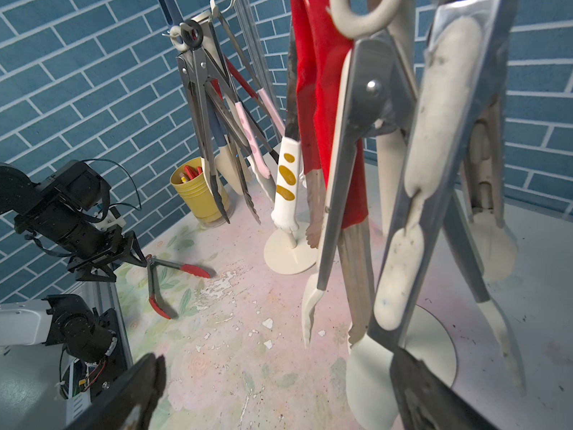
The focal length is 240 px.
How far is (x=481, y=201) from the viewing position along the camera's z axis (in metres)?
0.16

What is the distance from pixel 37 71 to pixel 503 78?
78.0 centimetres

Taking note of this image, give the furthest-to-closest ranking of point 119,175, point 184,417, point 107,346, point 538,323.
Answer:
1. point 119,175
2. point 107,346
3. point 184,417
4. point 538,323

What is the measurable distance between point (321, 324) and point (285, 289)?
0.10 meters

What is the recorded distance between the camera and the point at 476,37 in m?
0.08

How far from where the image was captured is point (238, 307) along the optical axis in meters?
0.49

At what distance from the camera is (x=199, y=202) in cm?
62.1

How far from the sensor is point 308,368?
0.38 meters

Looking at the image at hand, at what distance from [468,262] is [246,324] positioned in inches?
16.05

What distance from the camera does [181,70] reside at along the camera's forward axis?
0.981 feet

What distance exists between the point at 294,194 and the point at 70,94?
0.67 metres

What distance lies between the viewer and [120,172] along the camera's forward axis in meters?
0.66

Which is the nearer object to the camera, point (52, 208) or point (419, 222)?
point (419, 222)

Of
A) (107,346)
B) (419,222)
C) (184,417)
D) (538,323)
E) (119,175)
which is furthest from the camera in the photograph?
(119,175)

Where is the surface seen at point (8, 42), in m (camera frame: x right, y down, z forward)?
(-0.563, -0.324, 0.458)

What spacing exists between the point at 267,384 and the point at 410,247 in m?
0.37

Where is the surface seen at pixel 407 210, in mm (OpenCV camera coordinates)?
(50, -1, 107)

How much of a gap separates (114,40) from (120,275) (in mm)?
568

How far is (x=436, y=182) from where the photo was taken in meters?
0.10

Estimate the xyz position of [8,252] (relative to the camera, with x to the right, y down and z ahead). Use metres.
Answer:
(-0.709, 0.089, 0.561)

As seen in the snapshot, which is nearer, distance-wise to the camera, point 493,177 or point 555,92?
point 493,177

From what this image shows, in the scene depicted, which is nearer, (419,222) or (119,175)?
(419,222)

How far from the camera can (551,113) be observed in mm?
404
